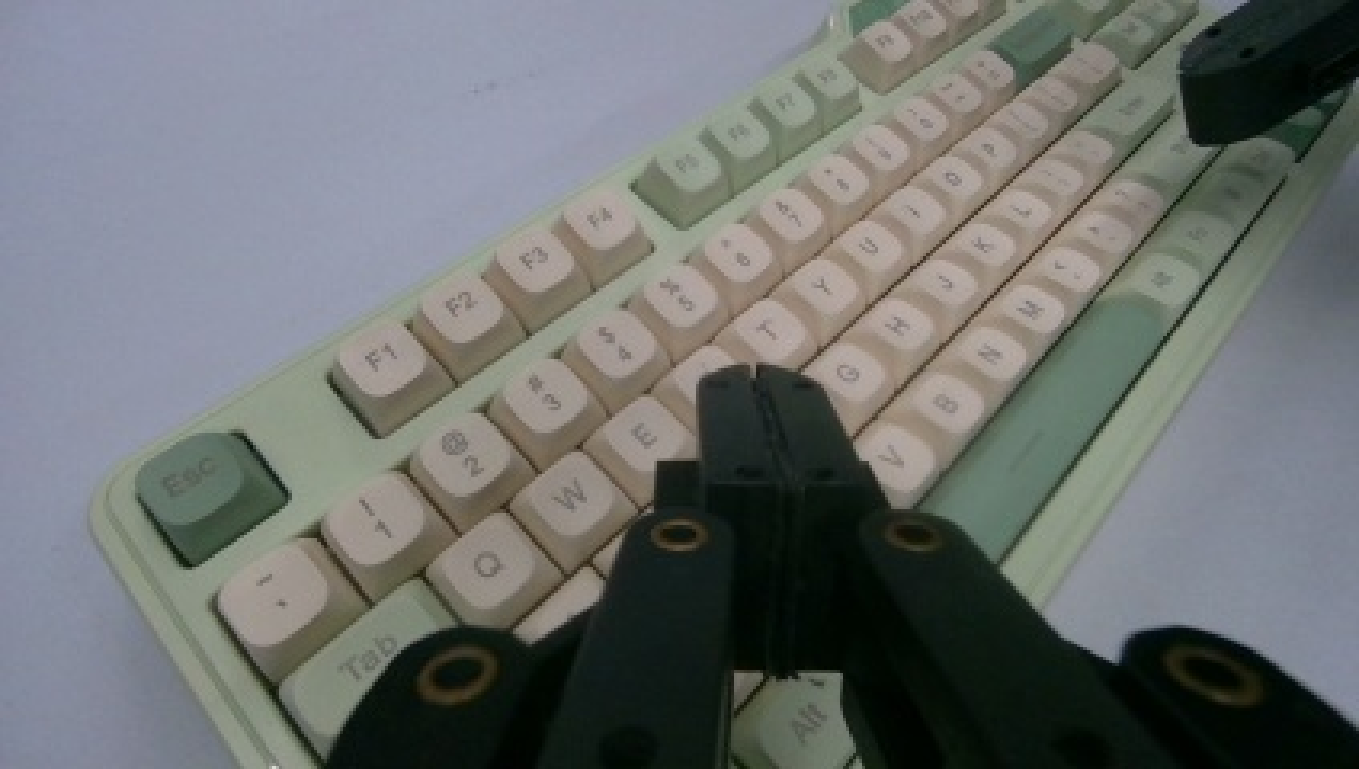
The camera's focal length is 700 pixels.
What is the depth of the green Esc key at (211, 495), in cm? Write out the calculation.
Actual size: about 1.8 cm
Edges: (177, 445), (237, 532)
Apparent size = sqrt((237 - 177)^2 + (532 - 445)^2) = 106 px
Distance from the camera = focal length * actual size / apparent size = 700 * 1.8 / 106 = 11.9 cm
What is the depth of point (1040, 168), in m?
0.191
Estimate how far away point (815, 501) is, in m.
0.071
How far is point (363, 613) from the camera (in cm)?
11.9
